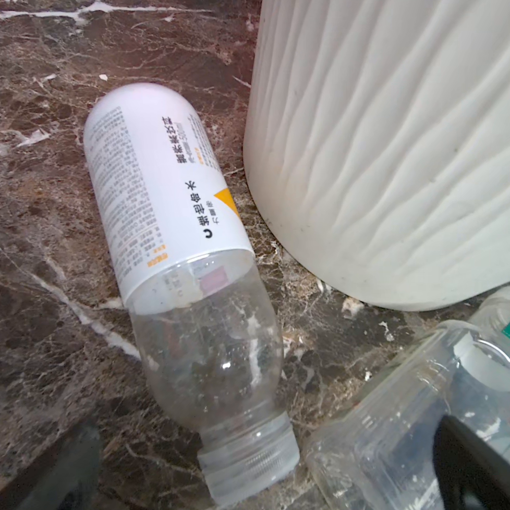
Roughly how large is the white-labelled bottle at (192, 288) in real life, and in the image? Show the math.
True size ≈ 18.1 cm
Edge pixels: (127, 85), (257, 492)
Apparent size = √((257 − 127)² + (492 − 85)²) = 427 px
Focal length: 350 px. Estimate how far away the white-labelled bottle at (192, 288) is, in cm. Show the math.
Depth = focal length × true size / apparent size = 350 × 18.1 / 427 = 14.8 cm
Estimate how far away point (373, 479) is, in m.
0.13
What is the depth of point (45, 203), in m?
0.21
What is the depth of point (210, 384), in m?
0.14
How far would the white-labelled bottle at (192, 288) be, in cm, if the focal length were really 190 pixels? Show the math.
Depth = focal length × true size / apparent size = 190 × 18.1 / 427 = 8.1 cm
